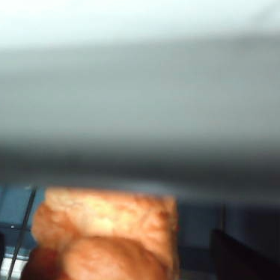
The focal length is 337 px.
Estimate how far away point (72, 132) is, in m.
0.114
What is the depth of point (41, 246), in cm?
11.1
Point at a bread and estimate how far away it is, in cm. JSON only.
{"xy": [105, 275], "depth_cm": 9.7}
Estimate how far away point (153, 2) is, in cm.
10.6
